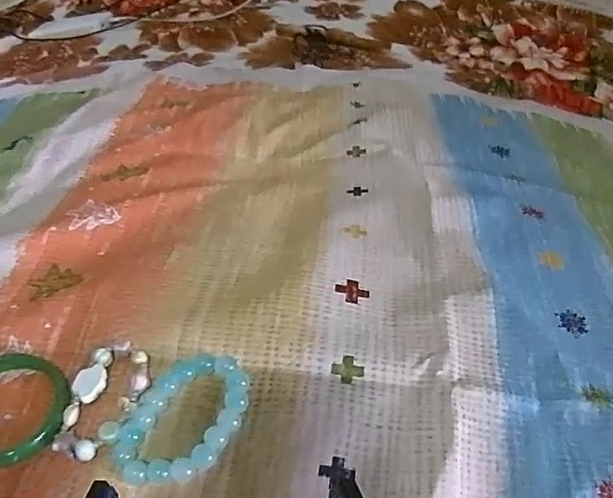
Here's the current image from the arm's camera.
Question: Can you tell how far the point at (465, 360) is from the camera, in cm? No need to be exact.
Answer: It's 26 centimeters away.

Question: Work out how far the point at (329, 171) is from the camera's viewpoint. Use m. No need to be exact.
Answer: Its depth is about 0.41 meters.

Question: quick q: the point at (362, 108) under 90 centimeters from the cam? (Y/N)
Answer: Y

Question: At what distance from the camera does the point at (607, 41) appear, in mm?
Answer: It's about 723 millimeters away.

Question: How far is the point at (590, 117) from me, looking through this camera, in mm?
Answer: Somewhere near 579 millimeters.

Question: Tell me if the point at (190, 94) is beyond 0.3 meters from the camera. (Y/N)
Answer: Y

